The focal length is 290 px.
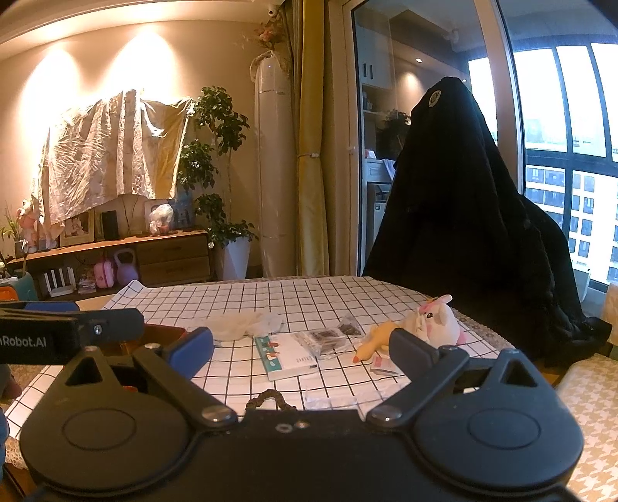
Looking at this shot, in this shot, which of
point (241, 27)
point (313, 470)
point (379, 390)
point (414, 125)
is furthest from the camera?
point (241, 27)

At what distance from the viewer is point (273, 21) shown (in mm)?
1627

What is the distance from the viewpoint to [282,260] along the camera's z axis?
2.07 m

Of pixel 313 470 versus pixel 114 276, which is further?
pixel 114 276

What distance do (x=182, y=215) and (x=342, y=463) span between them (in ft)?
7.18

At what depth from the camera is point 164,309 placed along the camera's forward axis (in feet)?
2.27

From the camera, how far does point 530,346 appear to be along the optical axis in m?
0.56

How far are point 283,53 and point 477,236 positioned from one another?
6.099ft

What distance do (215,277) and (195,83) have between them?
1493mm

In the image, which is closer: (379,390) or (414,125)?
(379,390)

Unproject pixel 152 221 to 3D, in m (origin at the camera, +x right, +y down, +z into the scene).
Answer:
(-1.064, -0.299, 1.810)

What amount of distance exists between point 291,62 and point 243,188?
1.01 m

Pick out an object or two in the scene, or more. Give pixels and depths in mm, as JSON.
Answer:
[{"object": "white unicorn plush", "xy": [436, 320], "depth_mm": 454}, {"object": "yellow duck toy", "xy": [372, 343], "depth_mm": 489}]

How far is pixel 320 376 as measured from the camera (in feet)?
1.45

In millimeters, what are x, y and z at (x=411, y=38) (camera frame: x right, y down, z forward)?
(1090, -2290, 2109)

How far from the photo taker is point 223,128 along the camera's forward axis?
181.2 centimetres

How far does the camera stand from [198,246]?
1.86m

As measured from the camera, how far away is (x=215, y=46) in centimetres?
170.1
